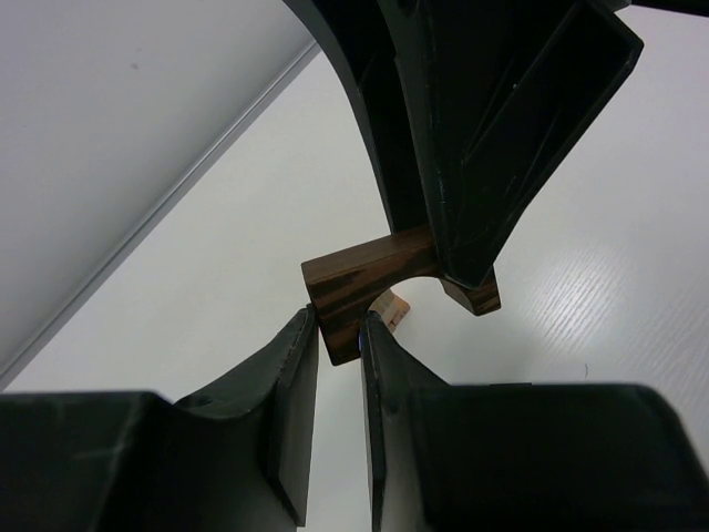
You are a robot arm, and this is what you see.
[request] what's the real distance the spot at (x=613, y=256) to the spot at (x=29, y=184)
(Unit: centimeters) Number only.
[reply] 69.8
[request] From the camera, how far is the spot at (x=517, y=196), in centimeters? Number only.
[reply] 12.9
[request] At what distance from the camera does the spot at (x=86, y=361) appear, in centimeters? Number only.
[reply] 55.1
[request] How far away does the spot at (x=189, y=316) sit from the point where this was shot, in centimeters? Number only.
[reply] 53.3
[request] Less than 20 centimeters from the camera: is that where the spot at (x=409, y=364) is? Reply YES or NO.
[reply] YES.
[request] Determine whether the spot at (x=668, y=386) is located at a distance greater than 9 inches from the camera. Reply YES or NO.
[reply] YES.
